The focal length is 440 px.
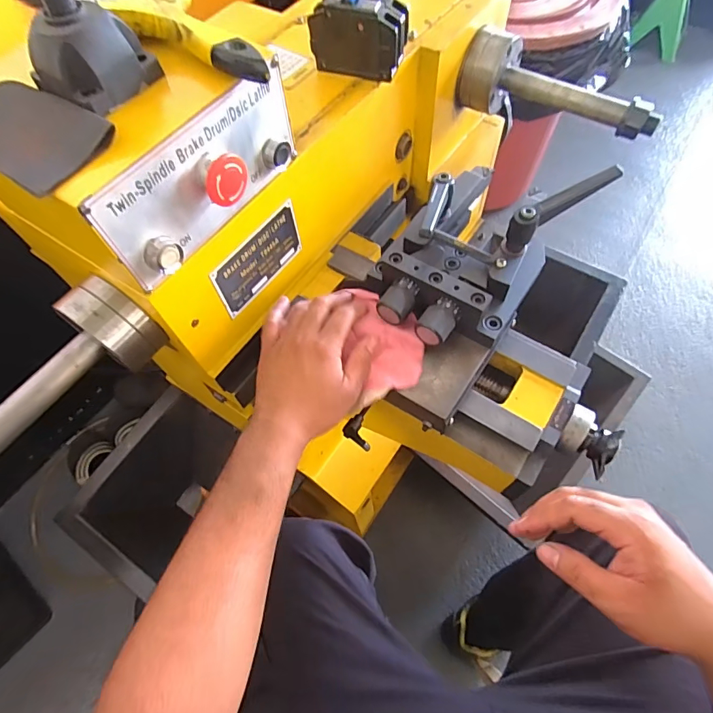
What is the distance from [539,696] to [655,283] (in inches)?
46.55

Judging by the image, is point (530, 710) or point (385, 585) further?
point (385, 585)

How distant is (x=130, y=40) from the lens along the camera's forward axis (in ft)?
1.085

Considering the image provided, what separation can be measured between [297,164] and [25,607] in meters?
1.092

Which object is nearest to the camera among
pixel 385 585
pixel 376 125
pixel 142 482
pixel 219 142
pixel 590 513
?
pixel 590 513

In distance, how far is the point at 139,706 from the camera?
261 mm

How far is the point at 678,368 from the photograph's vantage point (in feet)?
3.667

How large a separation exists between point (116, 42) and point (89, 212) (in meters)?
0.125

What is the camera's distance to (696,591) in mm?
265

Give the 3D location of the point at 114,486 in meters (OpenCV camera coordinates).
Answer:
(-0.385, 0.208, 0.699)

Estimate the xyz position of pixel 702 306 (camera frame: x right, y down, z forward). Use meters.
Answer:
(0.958, -0.135, 1.191)

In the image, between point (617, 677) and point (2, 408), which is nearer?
point (2, 408)

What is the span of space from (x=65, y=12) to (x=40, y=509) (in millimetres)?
1089

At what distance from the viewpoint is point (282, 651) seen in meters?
0.445

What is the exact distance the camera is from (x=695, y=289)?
3.994 feet

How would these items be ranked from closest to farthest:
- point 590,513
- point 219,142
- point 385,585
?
point 590,513
point 219,142
point 385,585

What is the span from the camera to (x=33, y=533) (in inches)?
39.87

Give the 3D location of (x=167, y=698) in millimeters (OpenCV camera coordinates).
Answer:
(-117, 213, 266)

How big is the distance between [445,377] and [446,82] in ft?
1.324

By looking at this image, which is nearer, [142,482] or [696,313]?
[142,482]

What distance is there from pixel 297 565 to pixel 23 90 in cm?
49.4

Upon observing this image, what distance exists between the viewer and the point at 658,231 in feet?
4.341

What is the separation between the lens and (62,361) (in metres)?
0.401
